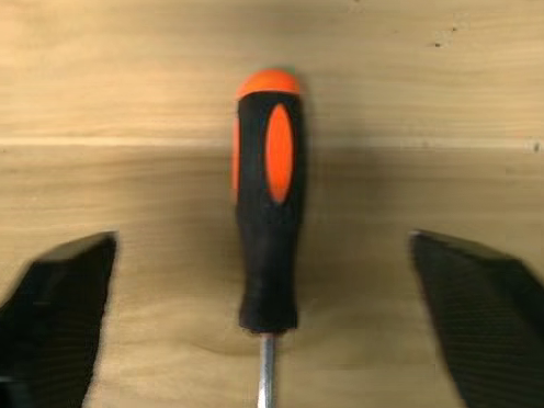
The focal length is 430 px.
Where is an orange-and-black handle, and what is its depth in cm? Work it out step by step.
Pixel: (270, 146)
Edges: (269, 69), (269, 332)
Span in pixels = 332 - 69 = 263 px
Actual span ≈ 8.9 cm
Distance from the camera = focal length × actual span / span in pixels = 430 × 8.9 / 263 = 14.6 cm
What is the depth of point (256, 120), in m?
0.143
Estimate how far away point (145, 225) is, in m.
0.158
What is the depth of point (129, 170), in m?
0.163
